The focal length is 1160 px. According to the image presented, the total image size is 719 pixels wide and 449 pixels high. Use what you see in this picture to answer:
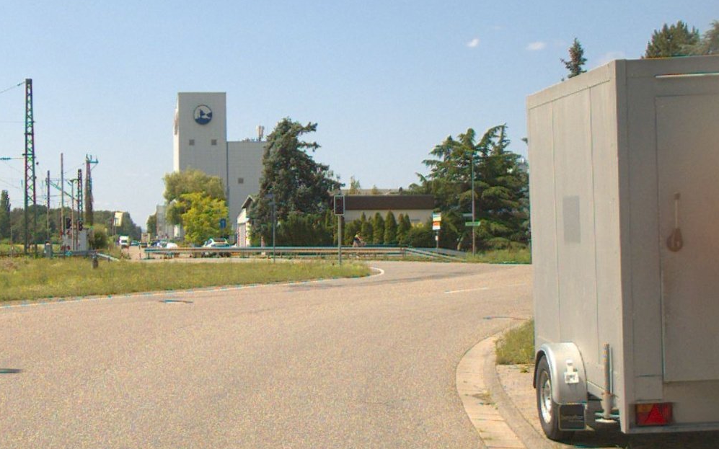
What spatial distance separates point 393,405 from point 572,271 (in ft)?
7.34

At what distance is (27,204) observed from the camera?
7174 cm

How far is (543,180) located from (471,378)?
3122mm

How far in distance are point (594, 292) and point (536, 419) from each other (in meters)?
1.60

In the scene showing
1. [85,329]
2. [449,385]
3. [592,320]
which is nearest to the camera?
[592,320]

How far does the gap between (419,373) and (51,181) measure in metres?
62.5

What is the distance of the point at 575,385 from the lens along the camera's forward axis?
29.0 ft

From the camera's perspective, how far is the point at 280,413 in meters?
9.95

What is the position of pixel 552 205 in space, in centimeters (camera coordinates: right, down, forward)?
(159, -14, 985)

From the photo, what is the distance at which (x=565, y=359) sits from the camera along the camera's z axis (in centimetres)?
892

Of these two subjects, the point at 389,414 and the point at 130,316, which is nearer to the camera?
the point at 389,414

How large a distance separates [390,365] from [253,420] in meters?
4.35

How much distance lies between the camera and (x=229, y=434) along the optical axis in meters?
8.98

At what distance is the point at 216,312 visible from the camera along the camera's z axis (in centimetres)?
2162

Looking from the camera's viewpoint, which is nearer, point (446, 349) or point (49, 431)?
point (49, 431)

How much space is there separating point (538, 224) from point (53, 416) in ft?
14.6

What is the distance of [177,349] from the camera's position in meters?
14.9

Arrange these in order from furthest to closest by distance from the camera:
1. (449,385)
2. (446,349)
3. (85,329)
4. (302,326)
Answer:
(302,326) > (85,329) > (446,349) > (449,385)

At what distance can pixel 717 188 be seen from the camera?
23.9 feet

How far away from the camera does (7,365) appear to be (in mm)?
12694

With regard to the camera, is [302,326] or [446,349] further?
[302,326]

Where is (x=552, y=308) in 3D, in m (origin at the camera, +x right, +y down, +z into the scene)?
(1.63, 0.68, 10.09)

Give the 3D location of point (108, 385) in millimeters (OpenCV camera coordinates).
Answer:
(-2480, 1528, 11348)
